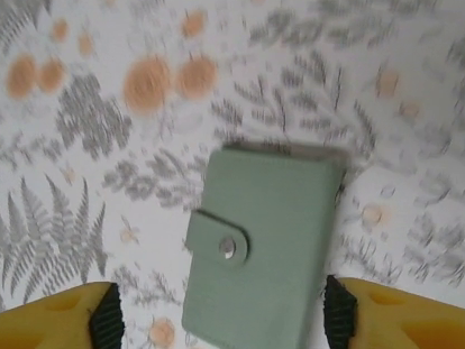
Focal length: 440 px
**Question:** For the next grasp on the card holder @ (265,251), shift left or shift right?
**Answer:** right

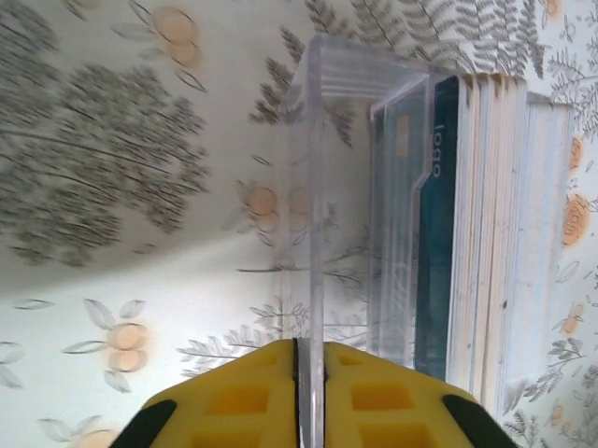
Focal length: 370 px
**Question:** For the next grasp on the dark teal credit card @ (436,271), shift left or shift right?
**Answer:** right

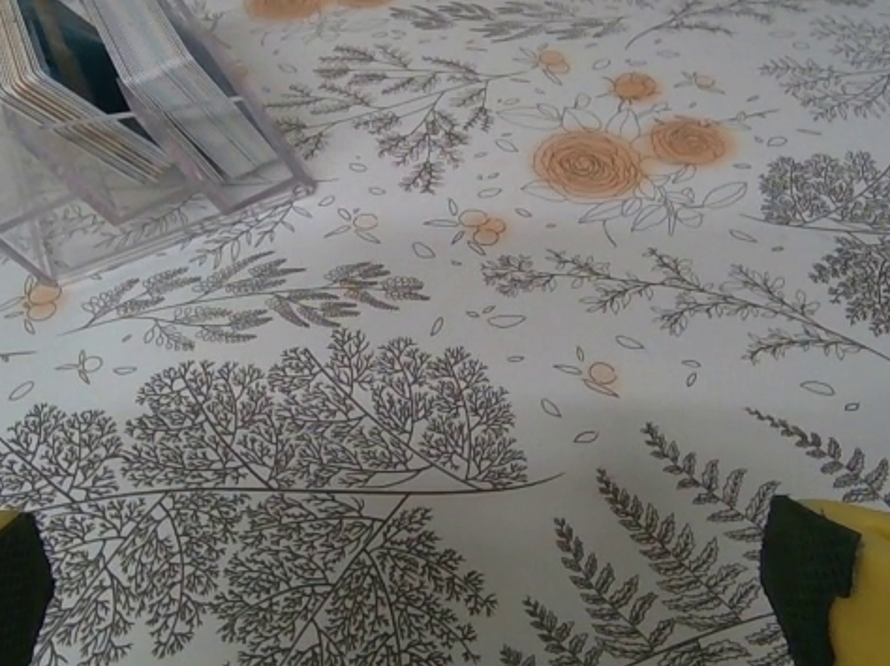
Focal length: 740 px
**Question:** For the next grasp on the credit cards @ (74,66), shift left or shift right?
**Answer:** left

